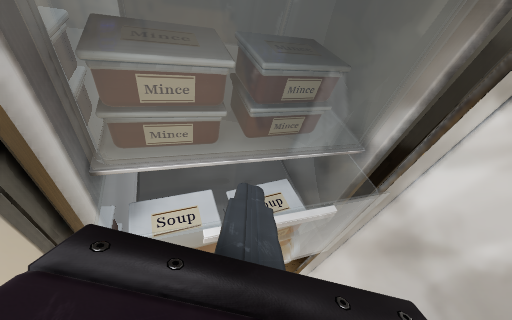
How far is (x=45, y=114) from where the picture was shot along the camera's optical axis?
0.19 m

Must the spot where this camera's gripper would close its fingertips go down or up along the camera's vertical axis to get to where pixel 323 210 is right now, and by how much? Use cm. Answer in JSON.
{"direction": "down", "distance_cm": 4.4}

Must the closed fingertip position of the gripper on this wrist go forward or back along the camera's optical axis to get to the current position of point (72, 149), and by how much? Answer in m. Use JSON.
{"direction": "forward", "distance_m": 0.046}

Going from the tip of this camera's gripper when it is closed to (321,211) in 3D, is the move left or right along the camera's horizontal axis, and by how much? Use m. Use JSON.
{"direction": "right", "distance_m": 0.104}

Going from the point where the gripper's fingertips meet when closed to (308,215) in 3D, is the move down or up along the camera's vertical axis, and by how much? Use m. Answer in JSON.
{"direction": "down", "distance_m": 0.048}

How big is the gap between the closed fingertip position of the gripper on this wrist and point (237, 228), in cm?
7.4

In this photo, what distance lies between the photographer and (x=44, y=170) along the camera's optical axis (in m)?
0.22

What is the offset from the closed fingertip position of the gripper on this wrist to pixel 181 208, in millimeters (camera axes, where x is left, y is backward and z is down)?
(129, -217, 57)

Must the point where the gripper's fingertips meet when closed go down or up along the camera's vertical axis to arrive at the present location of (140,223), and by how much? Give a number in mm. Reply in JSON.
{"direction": "down", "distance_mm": 74}

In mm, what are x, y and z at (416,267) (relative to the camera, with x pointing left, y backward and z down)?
(-293, -401, 196)

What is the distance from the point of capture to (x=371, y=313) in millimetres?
65

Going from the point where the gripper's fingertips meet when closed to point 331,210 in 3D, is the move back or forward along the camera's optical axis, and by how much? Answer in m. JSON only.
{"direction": "forward", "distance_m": 0.148}

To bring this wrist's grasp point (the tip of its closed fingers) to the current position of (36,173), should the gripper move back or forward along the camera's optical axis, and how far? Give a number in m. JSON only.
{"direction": "forward", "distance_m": 0.040}

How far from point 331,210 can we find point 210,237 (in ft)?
0.59

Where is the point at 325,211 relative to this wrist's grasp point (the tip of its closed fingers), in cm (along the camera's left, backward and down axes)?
(-11.0, -14.4, 4.5)

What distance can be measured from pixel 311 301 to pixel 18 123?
10.05 inches

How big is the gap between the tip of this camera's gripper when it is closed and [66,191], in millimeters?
220

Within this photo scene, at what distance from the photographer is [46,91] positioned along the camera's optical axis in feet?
0.62

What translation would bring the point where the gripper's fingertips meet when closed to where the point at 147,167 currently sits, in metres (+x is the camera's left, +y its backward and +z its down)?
(0.136, -0.107, -0.022)
